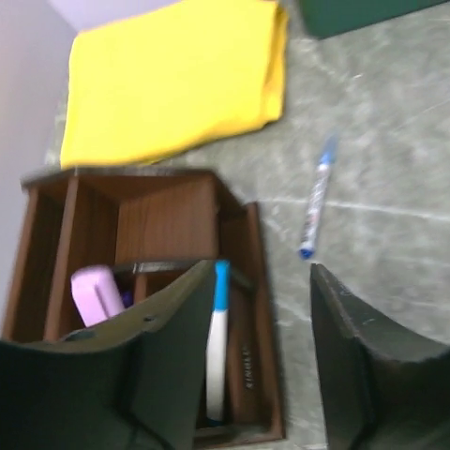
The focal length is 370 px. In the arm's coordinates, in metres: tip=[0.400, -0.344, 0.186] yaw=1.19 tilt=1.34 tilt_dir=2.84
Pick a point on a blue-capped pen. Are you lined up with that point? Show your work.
Blue-capped pen: at (325, 164)
Going straight down, the gripper lands at: (339, 336)
Offset right in the image ≈ -0.003 m
Offset up in the image ≈ 0.157 m
Image right, in the arm's axes = (cos(yaw), sin(yaw)) = (cos(1.19), sin(1.19)) = (0.372, 0.928)
Image up, in the arm's axes = (-sin(yaw), cos(yaw)) = (-0.928, 0.372)
Move = offset right · image right + offset up · image up = -0.003 · (0.372, 0.928) + 0.157 · (-0.928, 0.372) = (-0.147, 0.056) m
New position = tip + move = (0.400, -0.344) + (-0.147, 0.056) = (0.253, -0.288) m
Length of the move = √((-0.147)² + 0.056²) = 0.157 m
Lined up (within 0.02 m)? 0.157 ≥ 0.02, so no
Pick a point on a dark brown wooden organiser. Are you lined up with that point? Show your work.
Dark brown wooden organiser: at (112, 216)
Going straight down, the gripper lands at: (339, 336)
Offset right in the image ≈ -0.153 m
Offset up in the image ≈ 0.081 m
Image right, in the arm's axes = (cos(yaw), sin(yaw)) = (cos(1.19), sin(1.19)) = (0.372, 0.928)
Image up, in the arm's axes = (-sin(yaw), cos(yaw)) = (-0.928, 0.372)
Move = offset right · image right + offset up · image up = -0.153 · (0.372, 0.928) + 0.081 · (-0.928, 0.372) = (-0.132, -0.112) m
New position = tip + move = (0.400, -0.344) + (-0.132, -0.112) = (0.268, -0.456) m
Length of the move = √((-0.132)² + (-0.112)²) = 0.173 m
Lined up (within 0.02 m)? 0.173 ≥ 0.02, so no
